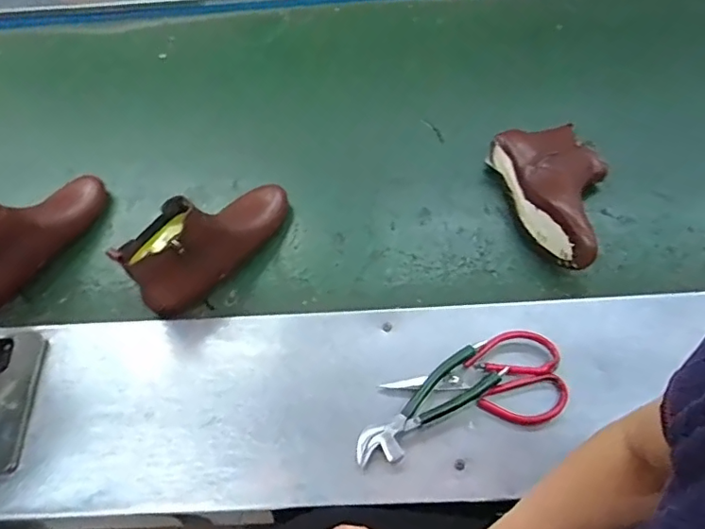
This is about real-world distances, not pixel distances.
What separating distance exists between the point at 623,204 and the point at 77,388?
0.781m

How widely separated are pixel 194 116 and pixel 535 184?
0.783 m

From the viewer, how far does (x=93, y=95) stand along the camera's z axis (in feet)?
3.857

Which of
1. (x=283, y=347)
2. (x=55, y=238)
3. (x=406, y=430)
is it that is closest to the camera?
(x=406, y=430)

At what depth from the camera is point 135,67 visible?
1140 millimetres

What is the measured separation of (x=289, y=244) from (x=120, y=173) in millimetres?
661

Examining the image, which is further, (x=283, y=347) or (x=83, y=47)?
(x=83, y=47)

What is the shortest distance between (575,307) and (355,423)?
306mm

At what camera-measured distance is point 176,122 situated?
47.09 inches

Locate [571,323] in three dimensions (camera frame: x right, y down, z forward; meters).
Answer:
(0.268, 0.072, 0.659)

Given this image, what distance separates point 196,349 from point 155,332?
6.2 centimetres

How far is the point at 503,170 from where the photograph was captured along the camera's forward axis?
0.801 m

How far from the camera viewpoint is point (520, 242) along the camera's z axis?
755 millimetres

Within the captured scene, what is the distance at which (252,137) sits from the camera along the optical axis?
3.903 feet

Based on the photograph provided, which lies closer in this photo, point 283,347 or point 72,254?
point 283,347

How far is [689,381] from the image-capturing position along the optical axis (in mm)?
312

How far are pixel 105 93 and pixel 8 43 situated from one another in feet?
0.704

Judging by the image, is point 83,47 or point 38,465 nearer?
point 38,465

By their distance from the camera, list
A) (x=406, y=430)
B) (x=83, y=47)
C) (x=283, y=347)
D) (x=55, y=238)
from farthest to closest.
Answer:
(x=83, y=47) > (x=55, y=238) > (x=283, y=347) > (x=406, y=430)

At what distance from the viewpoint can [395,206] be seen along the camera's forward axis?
822 mm

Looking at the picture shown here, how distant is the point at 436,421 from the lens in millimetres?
602

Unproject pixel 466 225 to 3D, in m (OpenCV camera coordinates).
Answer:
(0.168, -0.058, 0.792)

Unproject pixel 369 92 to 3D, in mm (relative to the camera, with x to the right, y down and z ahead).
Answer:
(35, -347, 1081)
